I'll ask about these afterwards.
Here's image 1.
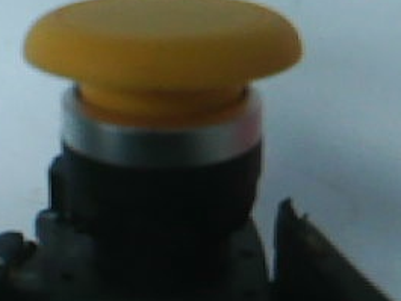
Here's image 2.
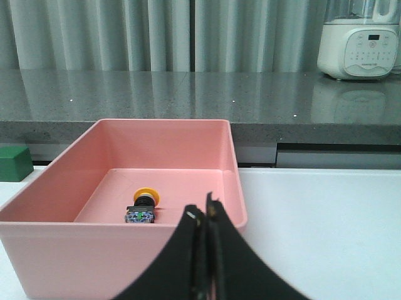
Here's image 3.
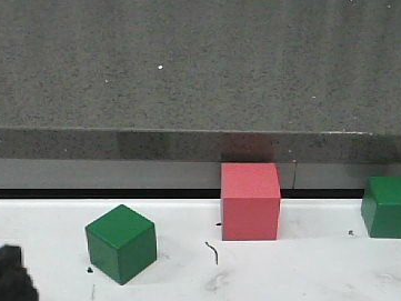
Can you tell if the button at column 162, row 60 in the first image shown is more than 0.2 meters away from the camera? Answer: No.
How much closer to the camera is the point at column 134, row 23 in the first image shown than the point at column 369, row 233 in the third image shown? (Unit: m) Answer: 0.476 meters.
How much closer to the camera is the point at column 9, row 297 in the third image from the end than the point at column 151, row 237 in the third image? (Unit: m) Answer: 0.435 meters.
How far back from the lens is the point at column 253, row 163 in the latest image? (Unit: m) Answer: About 0.589 meters.
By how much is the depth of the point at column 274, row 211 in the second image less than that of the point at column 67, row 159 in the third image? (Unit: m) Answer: 0.139 meters.
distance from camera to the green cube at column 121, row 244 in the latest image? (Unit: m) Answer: About 0.503 meters.
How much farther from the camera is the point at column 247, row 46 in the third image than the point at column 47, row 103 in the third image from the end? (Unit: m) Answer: 0.523 meters.
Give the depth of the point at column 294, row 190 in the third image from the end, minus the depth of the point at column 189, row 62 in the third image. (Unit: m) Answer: -0.471 meters.
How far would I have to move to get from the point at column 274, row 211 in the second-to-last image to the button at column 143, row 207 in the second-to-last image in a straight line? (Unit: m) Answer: About 0.198 meters.
